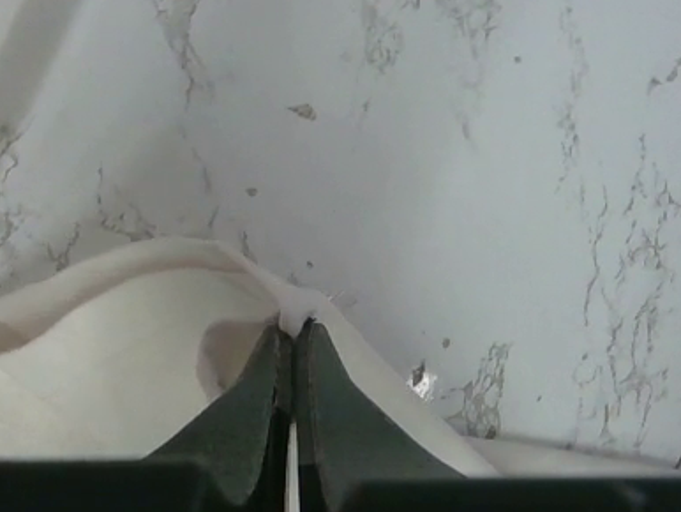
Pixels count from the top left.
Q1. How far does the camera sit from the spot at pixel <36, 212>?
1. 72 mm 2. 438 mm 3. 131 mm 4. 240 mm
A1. 4

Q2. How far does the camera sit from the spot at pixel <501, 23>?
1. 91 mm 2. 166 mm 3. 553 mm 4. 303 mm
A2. 4

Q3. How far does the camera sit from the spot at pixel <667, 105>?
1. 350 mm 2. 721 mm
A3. 1

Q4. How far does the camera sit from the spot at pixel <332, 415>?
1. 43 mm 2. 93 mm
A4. 2

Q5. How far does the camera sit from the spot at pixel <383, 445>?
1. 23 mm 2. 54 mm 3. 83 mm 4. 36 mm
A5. 3

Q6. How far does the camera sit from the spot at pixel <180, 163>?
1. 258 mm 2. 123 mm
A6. 1

